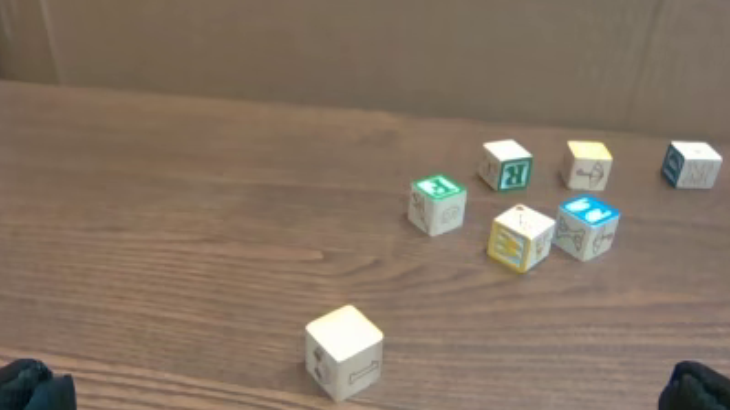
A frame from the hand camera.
Direction in the image for moving the yellow-rimmed cube near [586, 165] to the pale cube near [343, 337]? Answer up or down.
=> down
If the robot picked up the yellow-rimmed cube near [586, 165], which horizontal direction would it need to carry it to reach the pale cube near [343, 337]?
=> left
Imagine the robot picked up the pale cube near [343, 337] and placed it at the yellow-rimmed cube near [586, 165]. Would it have moved the object closer to the camera or farther from the camera?
=> farther
Is the 0.018 metres opening of the gripper wide enough for the pale cube near [343, 337]?
=> no
